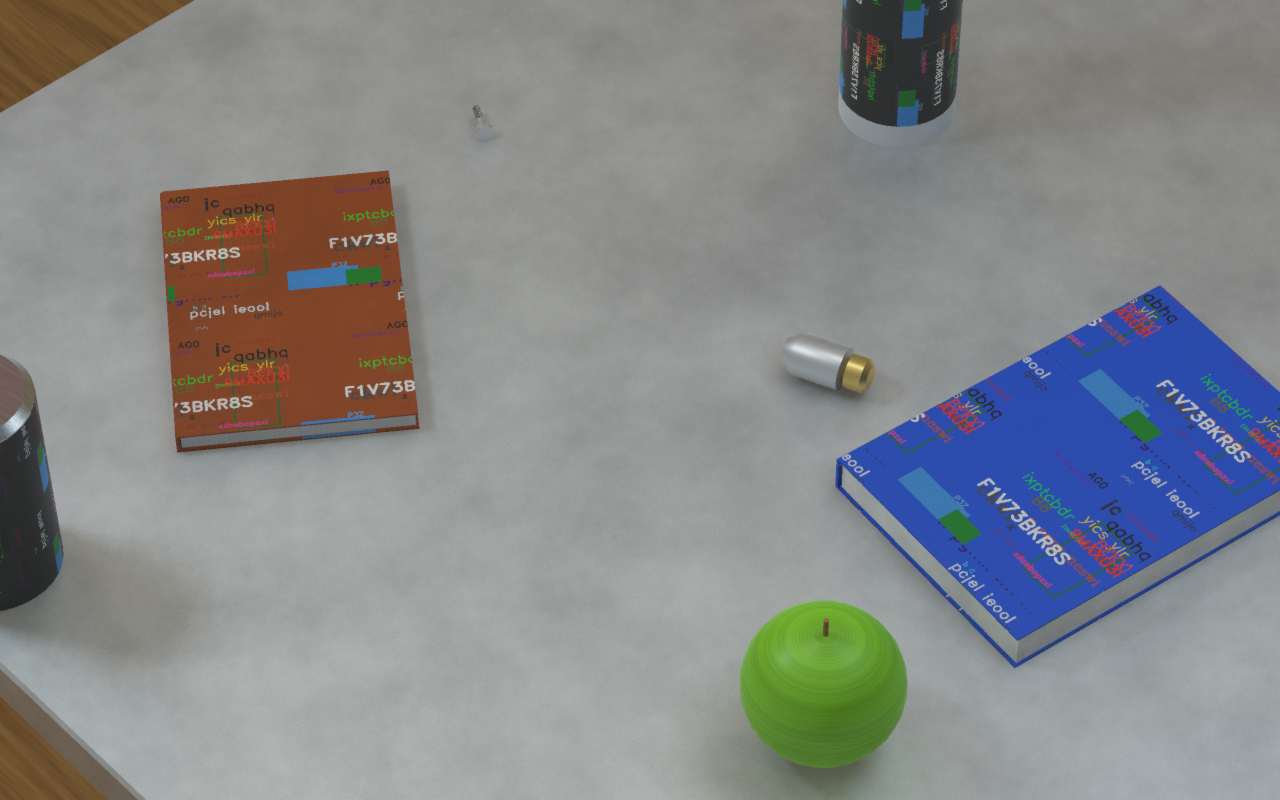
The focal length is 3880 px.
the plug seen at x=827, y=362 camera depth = 1.93 m
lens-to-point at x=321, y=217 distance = 2.02 m
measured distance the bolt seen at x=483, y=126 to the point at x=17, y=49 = 1.17 m
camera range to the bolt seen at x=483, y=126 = 2.07 m
